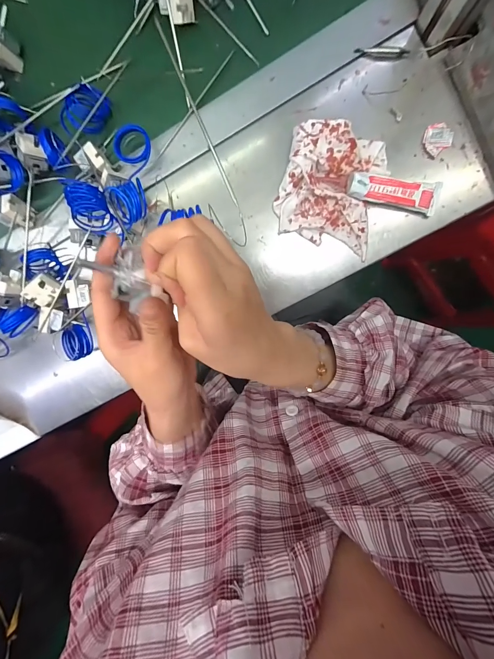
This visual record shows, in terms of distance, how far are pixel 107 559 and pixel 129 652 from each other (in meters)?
0.094

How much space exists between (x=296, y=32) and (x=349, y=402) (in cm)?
43.0

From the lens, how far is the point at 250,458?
25.7 centimetres

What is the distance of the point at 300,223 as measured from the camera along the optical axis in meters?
0.364

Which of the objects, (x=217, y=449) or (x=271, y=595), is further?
(x=217, y=449)

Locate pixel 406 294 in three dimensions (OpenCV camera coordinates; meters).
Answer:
(0.537, -0.118, 1.002)

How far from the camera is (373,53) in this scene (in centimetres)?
33.9

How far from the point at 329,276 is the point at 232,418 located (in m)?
0.214

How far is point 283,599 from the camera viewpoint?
16.0 centimetres

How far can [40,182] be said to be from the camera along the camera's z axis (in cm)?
39.3

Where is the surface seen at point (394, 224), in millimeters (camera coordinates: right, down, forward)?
(180, -128, 365)

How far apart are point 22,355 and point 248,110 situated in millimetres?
450

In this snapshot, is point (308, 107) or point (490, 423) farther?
point (308, 107)

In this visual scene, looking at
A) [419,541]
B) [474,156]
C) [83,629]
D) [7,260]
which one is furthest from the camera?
[7,260]

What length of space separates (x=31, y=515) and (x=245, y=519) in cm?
67.8

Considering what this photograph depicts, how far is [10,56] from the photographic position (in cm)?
36.7

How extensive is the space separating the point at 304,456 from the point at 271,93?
411 mm

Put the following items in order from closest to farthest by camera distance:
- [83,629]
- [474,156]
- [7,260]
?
1. [83,629]
2. [474,156]
3. [7,260]

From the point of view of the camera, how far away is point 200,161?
37.3 centimetres

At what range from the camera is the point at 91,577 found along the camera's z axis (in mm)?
243

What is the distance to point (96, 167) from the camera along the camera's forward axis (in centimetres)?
35.9

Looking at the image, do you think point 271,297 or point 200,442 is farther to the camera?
point 271,297

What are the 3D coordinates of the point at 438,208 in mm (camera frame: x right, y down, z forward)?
(232, -147, 361)
